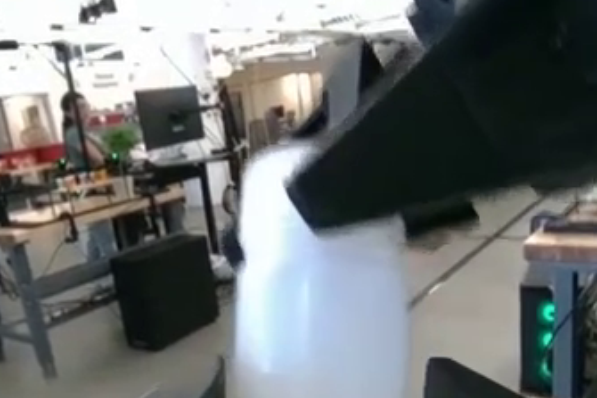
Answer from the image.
Operator: At what distance from the camera does the white medicine bottle at (316, 298) appear? Round it.
Robot: ~13 centimeters
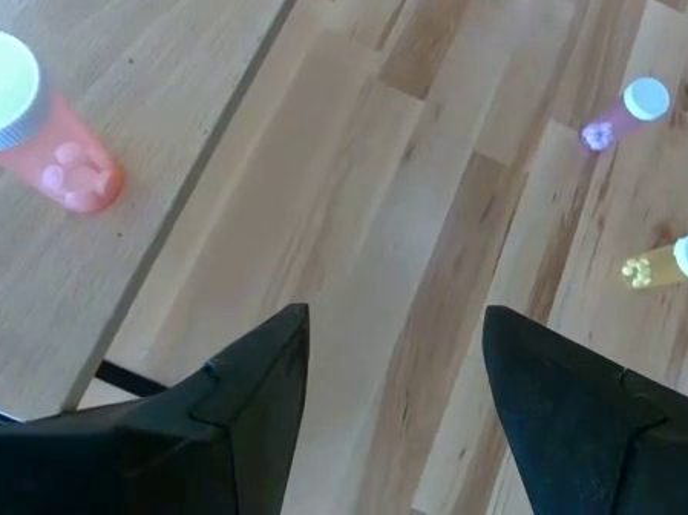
Operator: At what distance from the camera does the pink bottle at (5, 117) appear? Round it.
Robot: ~11 centimeters
